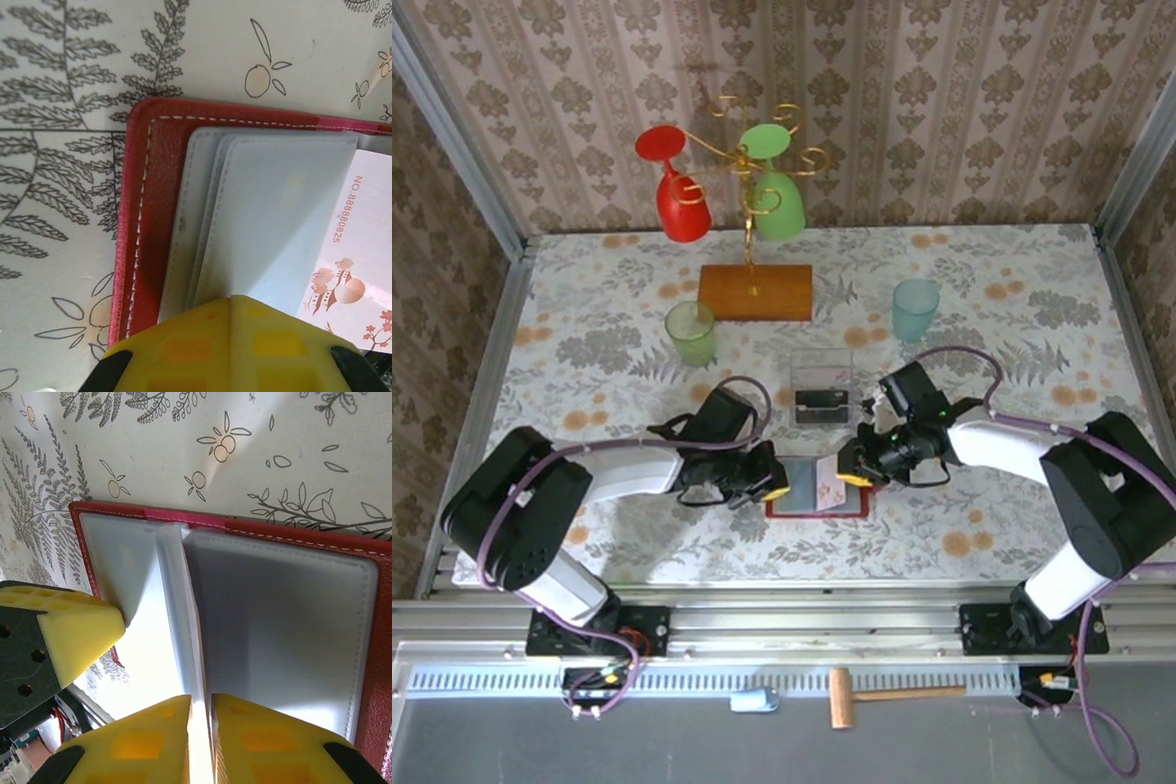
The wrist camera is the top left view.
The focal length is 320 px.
When point (330, 326) and point (161, 314) are compared by distance to the camera, the closer is point (161, 314).
In terms of distance to the camera, between point (327, 292) and point (214, 232) the larger belongs to point (327, 292).
The distance between the lens and point (361, 282) is 11.9 cm.
